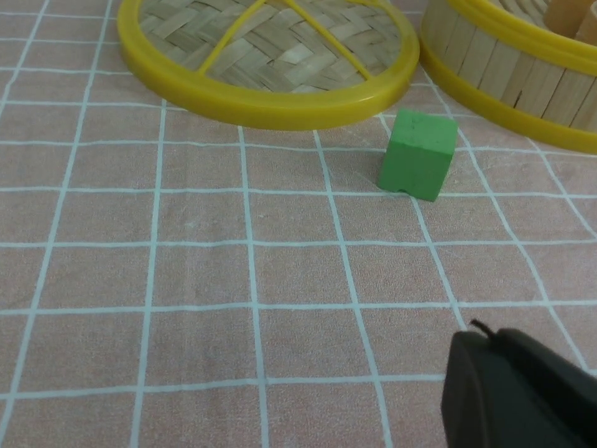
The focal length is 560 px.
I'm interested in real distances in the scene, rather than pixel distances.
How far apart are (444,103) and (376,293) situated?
188 millimetres

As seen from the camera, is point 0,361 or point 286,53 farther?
point 286,53

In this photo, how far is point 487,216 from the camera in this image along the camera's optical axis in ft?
1.046

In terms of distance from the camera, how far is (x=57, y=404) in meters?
0.203

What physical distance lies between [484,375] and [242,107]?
0.875 ft

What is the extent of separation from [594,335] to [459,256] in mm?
69

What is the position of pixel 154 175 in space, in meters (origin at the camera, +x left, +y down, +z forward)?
(0.078, -0.026, 0.301)

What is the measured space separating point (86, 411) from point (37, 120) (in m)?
0.189

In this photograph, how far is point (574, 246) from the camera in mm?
312

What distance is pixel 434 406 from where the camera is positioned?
22.9 centimetres

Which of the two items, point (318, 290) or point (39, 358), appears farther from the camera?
point (318, 290)

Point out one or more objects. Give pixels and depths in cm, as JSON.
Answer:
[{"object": "lid", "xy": [268, 56], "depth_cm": 36.2}, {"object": "basket", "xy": [545, 87], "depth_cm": 36.1}]

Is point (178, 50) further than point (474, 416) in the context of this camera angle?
Yes

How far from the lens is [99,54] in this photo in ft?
1.249

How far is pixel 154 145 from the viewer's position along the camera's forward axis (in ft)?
1.047

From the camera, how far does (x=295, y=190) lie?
0.310m

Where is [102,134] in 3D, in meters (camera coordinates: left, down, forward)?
(0.113, -0.052, 0.320)

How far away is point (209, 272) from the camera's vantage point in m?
0.259
